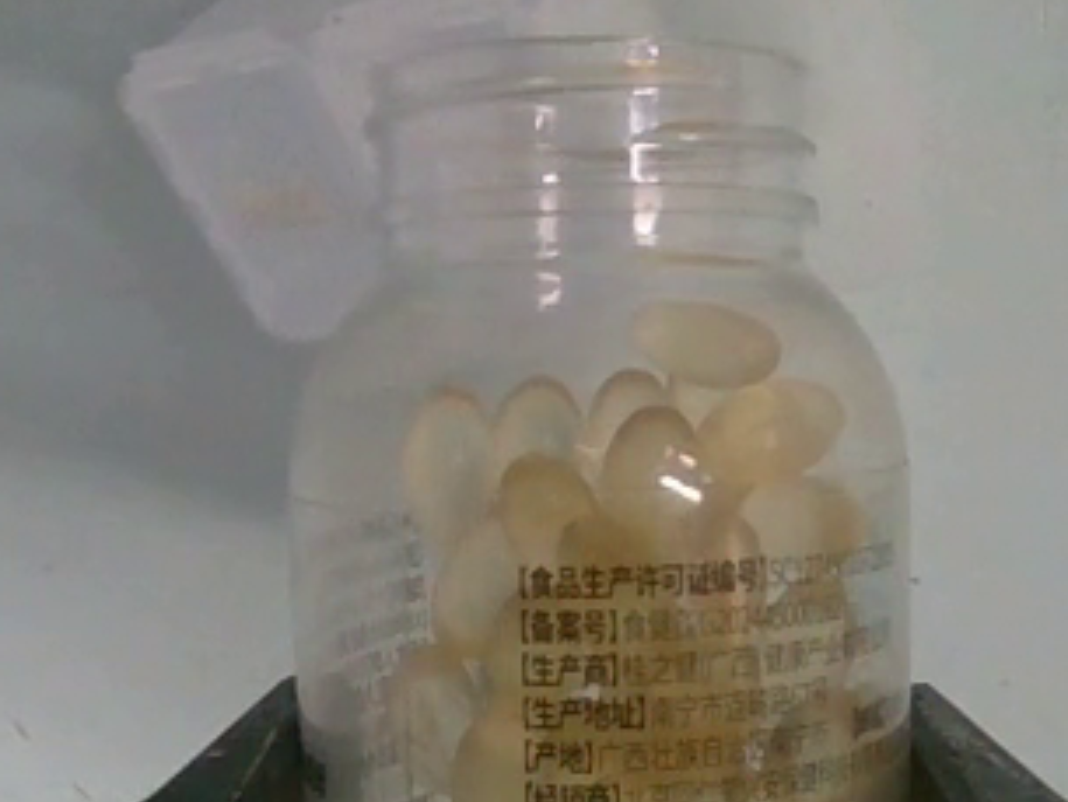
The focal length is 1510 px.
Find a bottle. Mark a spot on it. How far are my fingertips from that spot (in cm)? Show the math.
Where the fingertips would meet: pixel (628, 717), depth ≈ 14.9 cm
Bottle: pixel (597, 436), depth ≈ 10.7 cm
Ahead = object depth - fingertip depth = 10.7 - 14.9 = -4.2 cm
Right of the fingertips ≈ -0.2 cm
Down from the fingertips ≈ -2.5 cm
Straight-line distance = sqrt(ahead^2 + right^2 + down^2) = sqrt((-4.2)^2 + (-0.2)^2 + (-2.5)^2) = 4.9 cm
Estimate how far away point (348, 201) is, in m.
0.205
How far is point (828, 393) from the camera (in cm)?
11.4
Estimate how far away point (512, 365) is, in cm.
10.9
